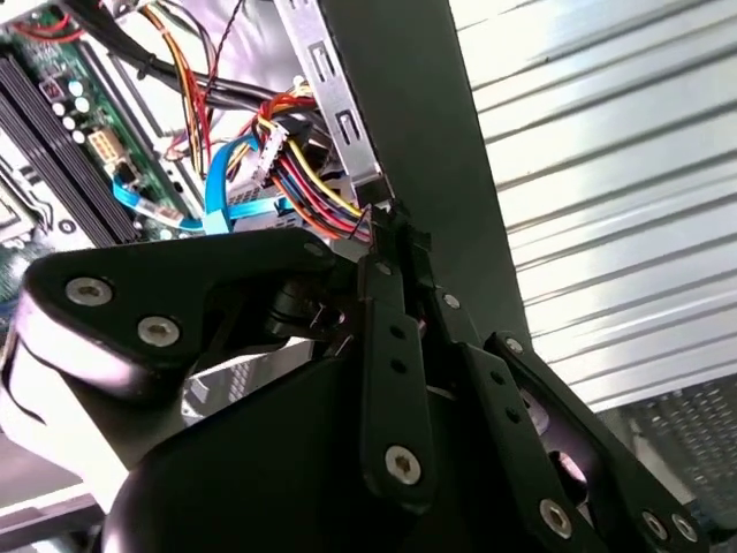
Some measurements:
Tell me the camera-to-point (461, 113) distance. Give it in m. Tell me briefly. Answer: From the viewpoint of this photo, point (461, 113) is 0.152 m away.
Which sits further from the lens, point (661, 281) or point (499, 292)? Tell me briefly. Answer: Of point (499, 292) and point (661, 281), the more remote from the camera is point (661, 281).
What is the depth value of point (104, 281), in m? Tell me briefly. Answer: Seen from the camera, point (104, 281) lies at a depth of 0.072 m.
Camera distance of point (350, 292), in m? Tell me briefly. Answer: Point (350, 292) is at a depth of 0.114 m.
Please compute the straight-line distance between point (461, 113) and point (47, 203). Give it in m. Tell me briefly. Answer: The distance from point (461, 113) to point (47, 203) is 0.308 m.
